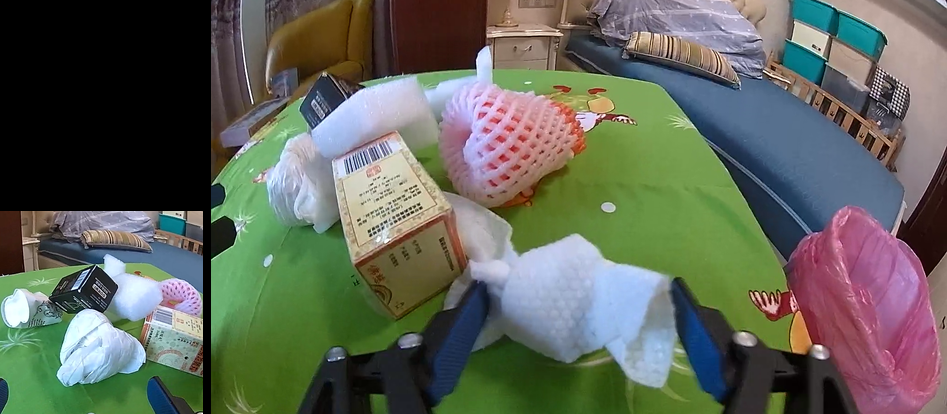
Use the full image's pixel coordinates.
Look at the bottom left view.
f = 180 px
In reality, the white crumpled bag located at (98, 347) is 2.8 inches wide.
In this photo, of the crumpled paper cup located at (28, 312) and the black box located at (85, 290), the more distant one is the crumpled paper cup.
